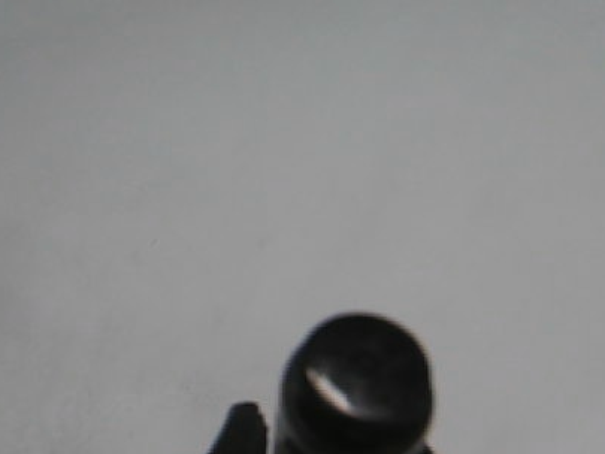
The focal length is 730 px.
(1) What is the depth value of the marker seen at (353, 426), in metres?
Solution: about 0.065 m
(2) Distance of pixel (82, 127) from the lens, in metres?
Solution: about 0.525 m
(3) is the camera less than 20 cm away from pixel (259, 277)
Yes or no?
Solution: no
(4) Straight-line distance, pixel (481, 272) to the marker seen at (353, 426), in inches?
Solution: about 10.5 in
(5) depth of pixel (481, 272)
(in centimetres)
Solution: about 32.2 cm
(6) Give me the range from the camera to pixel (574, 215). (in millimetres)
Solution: about 325 mm
